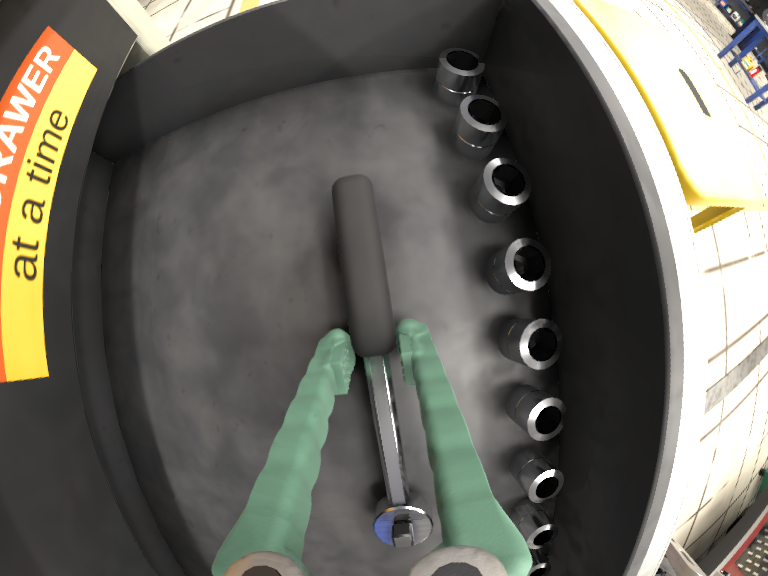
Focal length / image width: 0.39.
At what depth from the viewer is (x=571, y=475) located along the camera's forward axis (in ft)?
0.515

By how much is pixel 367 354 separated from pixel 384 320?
2.1 centimetres

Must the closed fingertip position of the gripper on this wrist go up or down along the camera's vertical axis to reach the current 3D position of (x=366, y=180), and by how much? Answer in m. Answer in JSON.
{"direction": "up", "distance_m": 0.097}

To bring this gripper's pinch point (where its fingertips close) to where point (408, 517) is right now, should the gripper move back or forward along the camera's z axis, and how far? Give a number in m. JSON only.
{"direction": "back", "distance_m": 0.021}

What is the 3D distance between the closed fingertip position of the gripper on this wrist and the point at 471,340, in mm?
66

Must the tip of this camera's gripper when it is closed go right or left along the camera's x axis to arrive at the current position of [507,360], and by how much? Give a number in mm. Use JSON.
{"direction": "right", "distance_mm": 90}

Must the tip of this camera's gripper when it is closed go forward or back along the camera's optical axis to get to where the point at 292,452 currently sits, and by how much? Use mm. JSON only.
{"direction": "back", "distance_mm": 95}

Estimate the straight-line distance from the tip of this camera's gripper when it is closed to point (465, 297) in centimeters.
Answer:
6.9

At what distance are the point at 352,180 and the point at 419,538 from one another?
23.4cm

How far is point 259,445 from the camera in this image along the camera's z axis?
0.611 ft

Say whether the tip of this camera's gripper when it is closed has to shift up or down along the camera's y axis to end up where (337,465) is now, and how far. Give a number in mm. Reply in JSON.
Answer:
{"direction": "down", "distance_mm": 93}

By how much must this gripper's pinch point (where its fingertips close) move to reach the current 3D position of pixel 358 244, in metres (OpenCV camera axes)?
(-0.009, -0.058, -0.008)

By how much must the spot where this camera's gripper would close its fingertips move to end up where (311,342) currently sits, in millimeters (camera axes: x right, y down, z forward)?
(-43, 3, 22)

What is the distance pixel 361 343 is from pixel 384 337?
1.3 cm

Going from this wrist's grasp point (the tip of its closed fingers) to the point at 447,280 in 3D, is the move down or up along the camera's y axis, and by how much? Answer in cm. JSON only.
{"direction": "up", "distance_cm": 3.9}

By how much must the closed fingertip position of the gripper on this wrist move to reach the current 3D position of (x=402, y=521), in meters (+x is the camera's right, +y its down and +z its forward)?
(0.017, 0.116, -0.021)

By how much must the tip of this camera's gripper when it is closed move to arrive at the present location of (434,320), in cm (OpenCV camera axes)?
(3.8, -1.2, 2.1)

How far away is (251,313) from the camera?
0.195m

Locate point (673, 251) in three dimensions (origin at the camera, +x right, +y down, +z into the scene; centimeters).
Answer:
(13.3, -1.7, 8.9)

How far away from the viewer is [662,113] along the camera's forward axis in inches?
5.60
